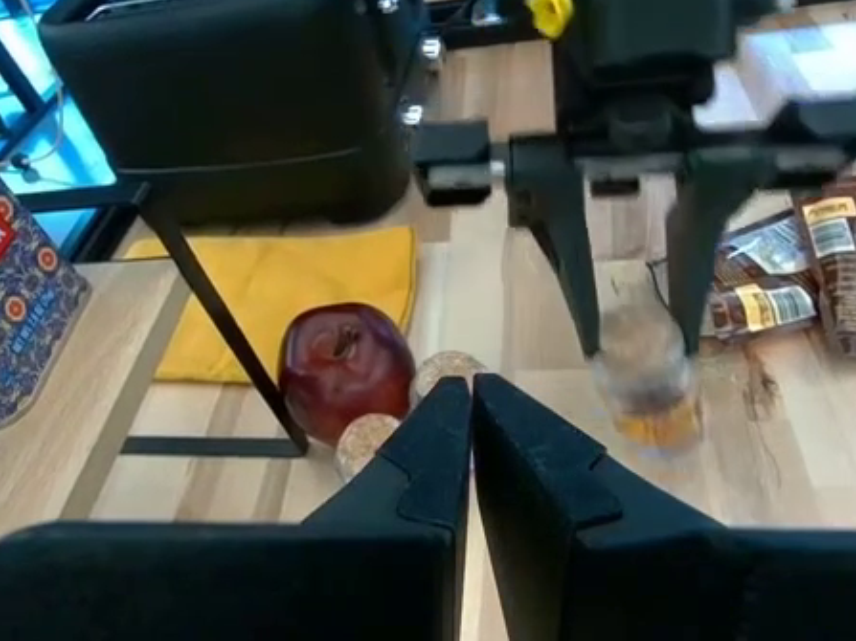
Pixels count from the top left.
In this image, is the dark red apple narrower than 41 mm? (yes/no)
No
how far away is the dark red apple from the camera in this shot
Give it in mm.
282
